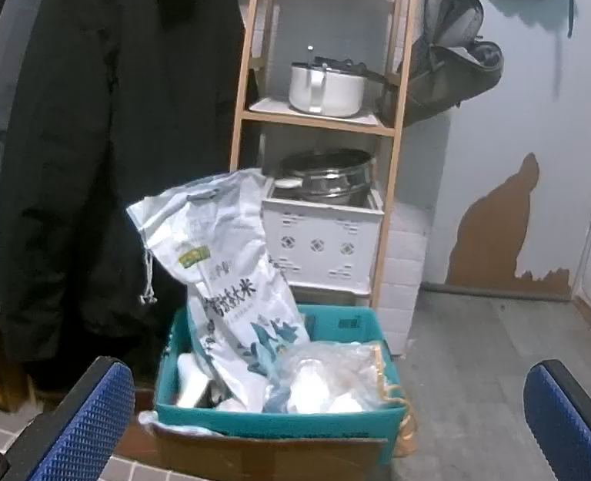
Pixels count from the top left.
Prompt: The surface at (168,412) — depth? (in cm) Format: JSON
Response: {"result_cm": 59.7}

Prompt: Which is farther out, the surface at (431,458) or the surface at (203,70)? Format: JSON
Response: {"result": "surface at (431,458)"}

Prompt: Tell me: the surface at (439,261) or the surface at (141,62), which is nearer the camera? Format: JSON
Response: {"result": "surface at (141,62)"}

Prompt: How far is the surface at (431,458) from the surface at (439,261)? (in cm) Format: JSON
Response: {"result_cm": 91.2}

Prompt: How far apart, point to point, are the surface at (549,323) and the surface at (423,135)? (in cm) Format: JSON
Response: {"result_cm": 98.9}

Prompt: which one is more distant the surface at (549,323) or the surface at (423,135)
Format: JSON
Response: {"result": "surface at (549,323)"}

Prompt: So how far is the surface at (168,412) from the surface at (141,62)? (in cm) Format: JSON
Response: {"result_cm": 51.3}

